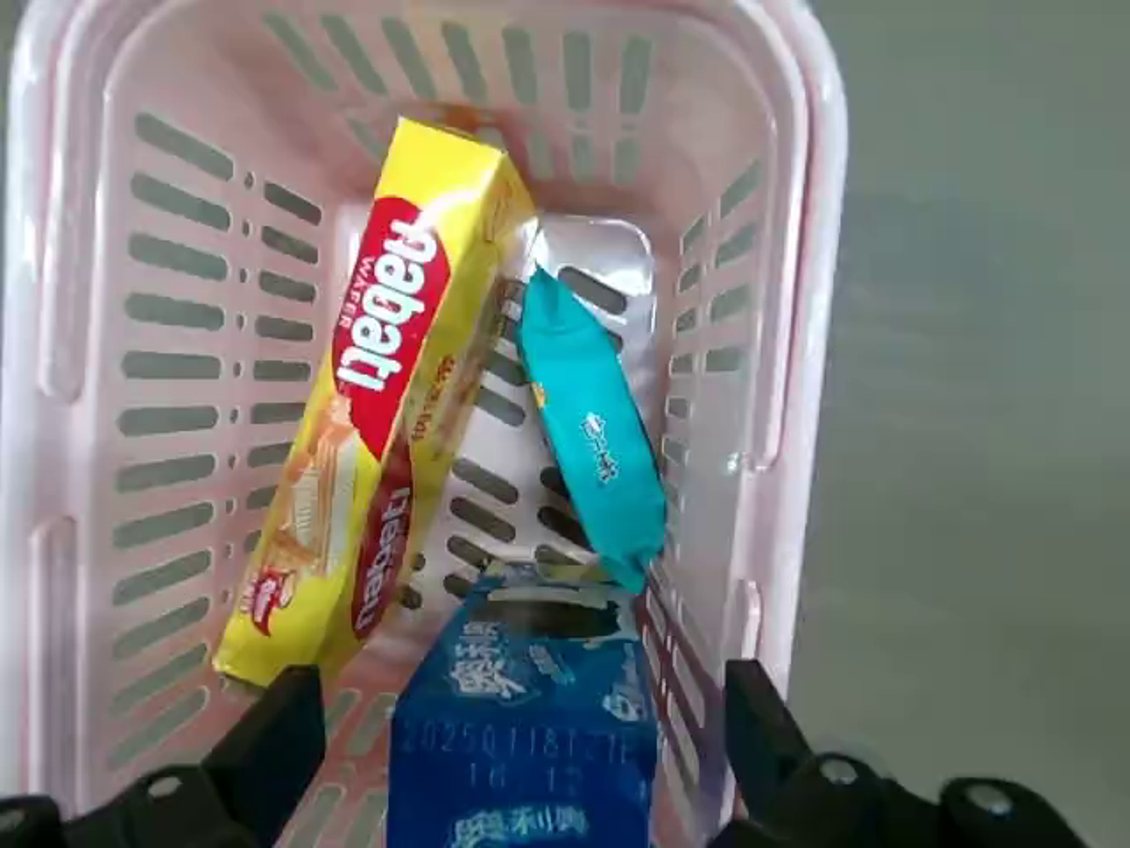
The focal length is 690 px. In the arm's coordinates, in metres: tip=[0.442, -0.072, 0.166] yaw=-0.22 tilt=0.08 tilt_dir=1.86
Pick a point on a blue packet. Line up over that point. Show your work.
Blue packet: pixel (521, 732)
Where the gripper would land: (564, 528)
Error right in the picture: about -0.001 m
Error up in the picture: about -0.009 m
Picture right, in the arm's axes = (cos(yaw), sin(yaw)) = (cos(-0.22), sin(-0.22)) = (0.976, -0.218)
Picture up, in the arm's axes = (-sin(yaw), cos(yaw)) = (0.218, 0.976)
Move = error right * picture right + error up * picture up = -0.001 * (0.976, -0.218) + (-0.009) * (0.218, 0.976) = (-0.003, -0.009) m
Goal = tip + move = (0.442, -0.072) + (-0.003, -0.009) = (0.439, -0.081) m
Distance to move = sqrt((-0.003)^2 + (-0.009)^2) = 0.009 m
Lined up before the move (within 0.02 m)? 0.009 < 0.02, so yes
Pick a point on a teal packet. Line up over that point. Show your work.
Teal packet: pixel (592, 433)
Where the gripper would land: (564, 528)
Error right in the picture: about 0.013 m
Error up in the picture: about 0.047 m
Picture right, in the arm's axes = (cos(yaw), sin(yaw)) = (cos(-0.22), sin(-0.22)) = (0.976, -0.218)
Picture up, in the arm's axes = (-sin(yaw), cos(yaw)) = (0.218, 0.976)
Move = error right * picture right + error up * picture up = 0.013 * (0.976, -0.218) + 0.047 * (0.218, 0.976) = (0.023, 0.043) m
Goal = tip + move = (0.442, -0.072) + (0.023, 0.043) = (0.465, -0.029) m
Distance to move = sqrt(0.023^2 + 0.043^2) = 0.049 m
Lined up before the move (within 0.02 m)? 0.049 >= 0.02, so no
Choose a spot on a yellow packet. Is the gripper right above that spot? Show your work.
Yellow packet: pixel (380, 398)
Where the gripper would land: (564, 528)
Error right in the picture: about -0.055 m
Error up in the picture: about 0.062 m
Picture right, in the arm's axes = (cos(yaw), sin(yaw)) = (cos(-0.22), sin(-0.22)) = (0.976, -0.218)
Picture up, in the arm's axes = (-sin(yaw), cos(yaw)) = (0.218, 0.976)
Move = error right * picture right + error up * picture up = -0.055 * (0.976, -0.218) + 0.062 * (0.218, 0.976) = (-0.040, 0.073) m
Goal = tip + move = (0.442, -0.072) + (-0.040, 0.073) = (0.402, 0.001) m
Distance to move = sqrt((-0.040)^2 + 0.073^2) = 0.083 m
Lined up (within 0.02 m)? 0.083 >= 0.02, so no
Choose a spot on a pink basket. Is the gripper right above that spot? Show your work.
Pink basket: pixel (804, 265)
Where the gripper would land: (564, 528)
Error right in the picture: about 0.064 m
Error up in the picture: about 0.091 m
Picture right, in the arm's axes = (cos(yaw), sin(yaw)) = (cos(-0.22), sin(-0.22)) = (0.976, -0.218)
Picture up, in the arm's axes = (-sin(yaw), cos(yaw)) = (0.218, 0.976)
Move = error right * picture right + error up * picture up = 0.064 * (0.976, -0.218) + 0.091 * (0.218, 0.976) = (0.082, 0.075) m
Goal = tip + move = (0.442, -0.072) + (0.082, 0.075) = (0.524, 0.003) m
Distance to move = sqrt(0.082^2 + 0.075^2) = 0.111 m
Lined up (within 0.02 m)? 0.111 >= 0.02, so no
